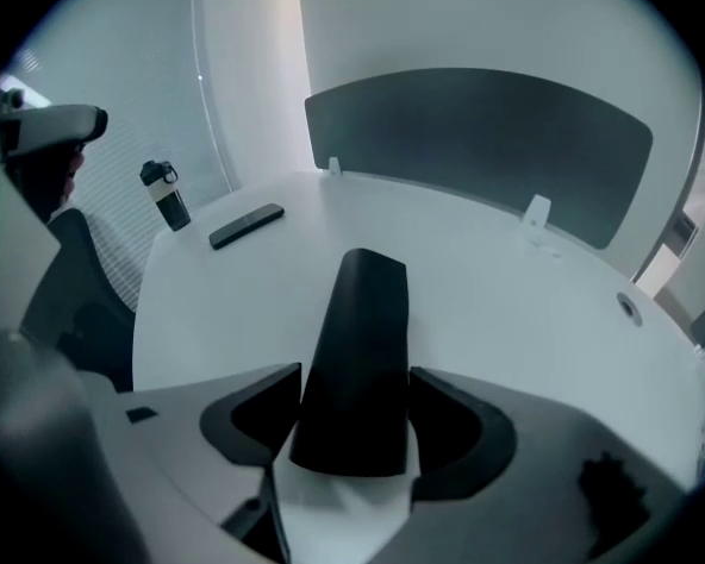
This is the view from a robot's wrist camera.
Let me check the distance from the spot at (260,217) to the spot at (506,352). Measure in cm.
Approximately 40.5 cm
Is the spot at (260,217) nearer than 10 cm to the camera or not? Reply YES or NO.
NO
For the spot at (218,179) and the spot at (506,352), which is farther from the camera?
The spot at (218,179)
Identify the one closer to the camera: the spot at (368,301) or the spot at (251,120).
The spot at (368,301)
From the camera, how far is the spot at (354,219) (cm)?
Approximately 28.0 cm
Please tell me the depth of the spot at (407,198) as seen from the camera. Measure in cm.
Approximately 33.2 cm
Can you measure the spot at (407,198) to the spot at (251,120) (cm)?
Approximately 71.5 cm
